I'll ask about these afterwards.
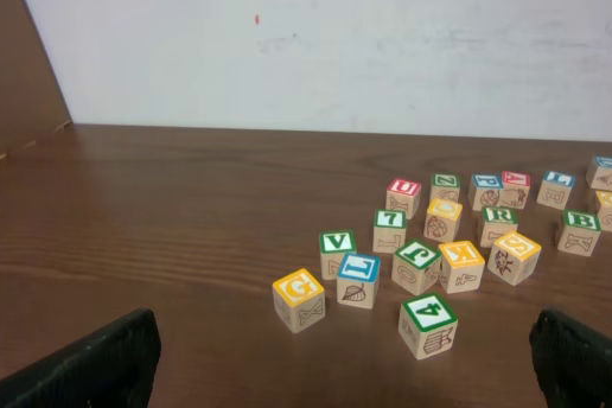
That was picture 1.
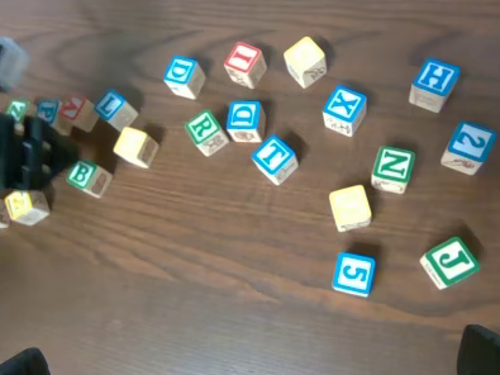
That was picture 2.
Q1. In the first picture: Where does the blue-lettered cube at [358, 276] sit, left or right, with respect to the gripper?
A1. The blue-lettered cube at [358, 276]? right.

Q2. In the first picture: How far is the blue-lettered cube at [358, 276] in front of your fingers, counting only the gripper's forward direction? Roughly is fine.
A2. About 170 mm, forward only.

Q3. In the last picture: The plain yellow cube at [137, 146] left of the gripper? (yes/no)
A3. yes

